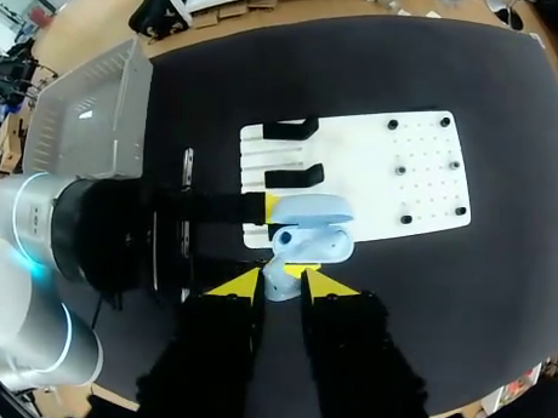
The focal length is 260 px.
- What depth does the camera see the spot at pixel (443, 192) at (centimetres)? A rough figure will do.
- ~28cm.
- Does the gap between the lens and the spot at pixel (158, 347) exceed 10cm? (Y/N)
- Y.
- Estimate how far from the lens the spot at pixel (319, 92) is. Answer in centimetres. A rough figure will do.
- ~32cm.
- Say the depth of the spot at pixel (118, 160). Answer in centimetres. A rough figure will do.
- ~29cm.
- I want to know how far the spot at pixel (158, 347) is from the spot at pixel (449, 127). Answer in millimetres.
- ~538mm.
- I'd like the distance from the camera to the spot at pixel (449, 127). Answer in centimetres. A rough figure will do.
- ~28cm.
